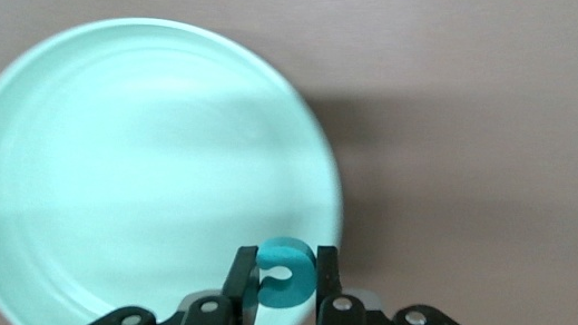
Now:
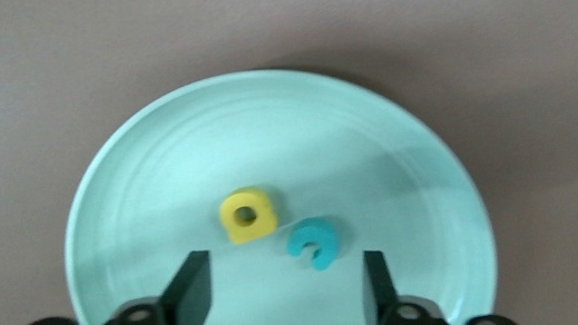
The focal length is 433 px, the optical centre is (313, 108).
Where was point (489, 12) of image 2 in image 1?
[392, 54]
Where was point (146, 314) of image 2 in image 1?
on the gripper
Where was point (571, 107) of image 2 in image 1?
[433, 152]
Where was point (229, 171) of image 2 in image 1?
[142, 107]
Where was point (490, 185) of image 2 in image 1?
[352, 194]
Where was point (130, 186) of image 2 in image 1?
[52, 90]
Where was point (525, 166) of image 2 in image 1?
[384, 188]
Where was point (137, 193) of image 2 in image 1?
[56, 98]
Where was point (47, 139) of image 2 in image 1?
out of view
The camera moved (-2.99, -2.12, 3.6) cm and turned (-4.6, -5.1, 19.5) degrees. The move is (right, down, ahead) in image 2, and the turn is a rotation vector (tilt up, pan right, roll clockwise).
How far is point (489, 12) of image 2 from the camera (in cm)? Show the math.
Same point in image 1: (392, 54)
Lens distortion: small
With the camera's turn undone = (392, 54) rotated by (4.6, 5.1, -19.5) degrees = (404, -13)
Shift in x = 404 - 489 = -85 px
Pixels from centre = 404 - 313 = 91 px
Depth = (focal length * move right - pixels from centre * move ahead) / shift = (433 * (-2.99) - 91 * 3.6) / (-85) = (-1294.67 - 327.6) / (-85) = -1622.27 / (-85) = 19.1 cm
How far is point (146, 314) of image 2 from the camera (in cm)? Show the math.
Same point in image 1: it moves with the camera, so can't triangulate
Depth by eye: about 11.3 cm
